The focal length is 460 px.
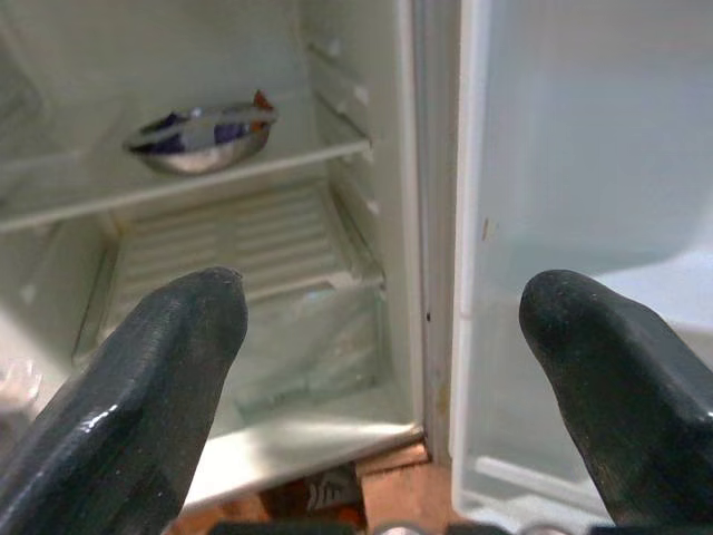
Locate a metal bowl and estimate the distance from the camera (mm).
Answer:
[199,133], 478 mm

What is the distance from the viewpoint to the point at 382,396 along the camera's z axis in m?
0.711

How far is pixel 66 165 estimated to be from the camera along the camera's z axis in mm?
435

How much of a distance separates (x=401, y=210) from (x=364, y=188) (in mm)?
112

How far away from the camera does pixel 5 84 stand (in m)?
0.533

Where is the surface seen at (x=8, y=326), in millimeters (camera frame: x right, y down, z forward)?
(-338, 58, 432)

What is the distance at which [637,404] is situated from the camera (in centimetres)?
6.6

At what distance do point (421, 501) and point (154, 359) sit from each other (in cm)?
67.1

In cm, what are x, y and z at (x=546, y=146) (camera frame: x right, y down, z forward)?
(13.2, -8.4, 31.8)

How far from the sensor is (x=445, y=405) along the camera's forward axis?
0.537m

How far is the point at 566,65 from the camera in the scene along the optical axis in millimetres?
281

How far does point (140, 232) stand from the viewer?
0.705 metres

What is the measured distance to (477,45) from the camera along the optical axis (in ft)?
0.746

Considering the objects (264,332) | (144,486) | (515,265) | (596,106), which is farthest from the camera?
(264,332)

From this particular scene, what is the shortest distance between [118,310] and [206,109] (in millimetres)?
270

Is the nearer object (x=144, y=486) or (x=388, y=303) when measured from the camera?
(x=144, y=486)

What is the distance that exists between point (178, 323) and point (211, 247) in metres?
0.604

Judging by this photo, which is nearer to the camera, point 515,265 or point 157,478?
point 157,478
